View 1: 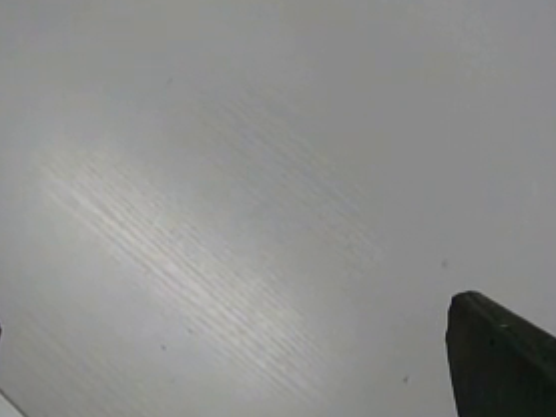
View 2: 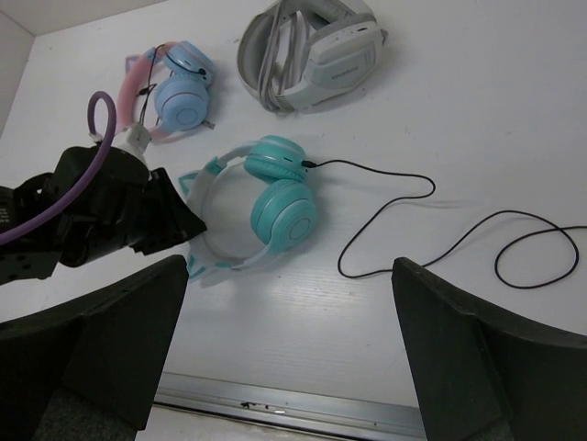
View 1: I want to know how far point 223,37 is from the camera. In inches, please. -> 18.0in.
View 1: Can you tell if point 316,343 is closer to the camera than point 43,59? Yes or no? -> Yes.
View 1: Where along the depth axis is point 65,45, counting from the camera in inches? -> 18.2in.
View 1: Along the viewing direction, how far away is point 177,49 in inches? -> 18.0in.
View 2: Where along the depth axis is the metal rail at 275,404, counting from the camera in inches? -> 17.1in.
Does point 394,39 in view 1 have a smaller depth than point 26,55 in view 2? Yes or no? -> Yes.
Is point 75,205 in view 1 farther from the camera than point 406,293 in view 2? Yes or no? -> Yes.
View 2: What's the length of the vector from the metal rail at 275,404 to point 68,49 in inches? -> 33.8in.
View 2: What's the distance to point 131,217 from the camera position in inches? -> 13.6in.
